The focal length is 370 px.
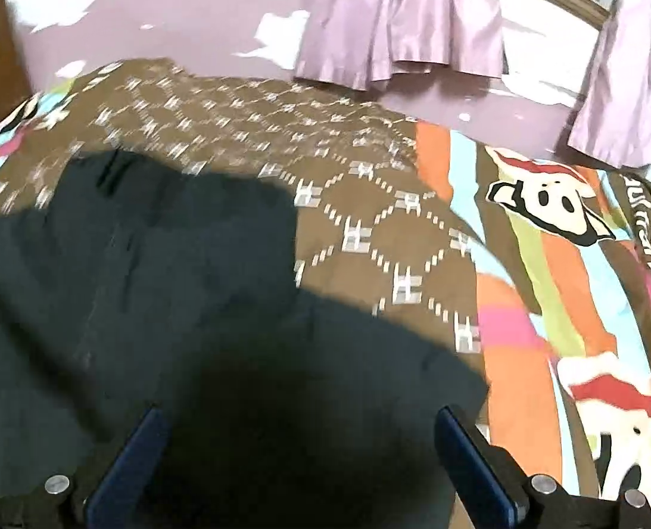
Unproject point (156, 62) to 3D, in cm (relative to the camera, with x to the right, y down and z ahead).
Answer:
(-37.1, -47.7, 68.3)

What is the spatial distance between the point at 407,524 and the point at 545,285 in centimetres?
46.9

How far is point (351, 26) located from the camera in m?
0.721

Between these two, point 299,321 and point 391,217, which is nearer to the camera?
point 299,321

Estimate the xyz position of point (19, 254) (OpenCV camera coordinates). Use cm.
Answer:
(-26.9, -1.9, 24.0)

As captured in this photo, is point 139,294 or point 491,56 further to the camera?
point 491,56

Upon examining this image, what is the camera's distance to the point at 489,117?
87.0cm

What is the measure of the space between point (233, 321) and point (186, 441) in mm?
93

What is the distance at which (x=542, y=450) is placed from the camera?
214 mm

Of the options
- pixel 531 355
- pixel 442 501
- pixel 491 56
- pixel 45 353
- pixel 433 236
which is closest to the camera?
pixel 442 501

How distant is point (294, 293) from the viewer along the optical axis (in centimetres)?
27.5

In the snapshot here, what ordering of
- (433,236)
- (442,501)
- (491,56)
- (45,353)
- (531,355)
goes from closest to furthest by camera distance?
(442,501), (45,353), (531,355), (433,236), (491,56)

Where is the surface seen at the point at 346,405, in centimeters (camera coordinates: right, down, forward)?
(1.2, 7.9, 19.5)

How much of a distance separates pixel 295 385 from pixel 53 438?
0.166 metres

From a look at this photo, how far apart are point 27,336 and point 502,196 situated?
0.756 meters

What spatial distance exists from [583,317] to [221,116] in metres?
0.726

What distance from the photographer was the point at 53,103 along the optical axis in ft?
2.016

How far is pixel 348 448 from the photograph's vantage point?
175 mm

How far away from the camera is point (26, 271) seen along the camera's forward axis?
9.26 inches

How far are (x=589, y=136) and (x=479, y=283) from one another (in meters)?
0.828

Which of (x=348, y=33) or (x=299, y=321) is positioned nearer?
(x=299, y=321)

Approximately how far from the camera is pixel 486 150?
72.8 cm

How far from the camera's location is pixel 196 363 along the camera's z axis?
0.720ft
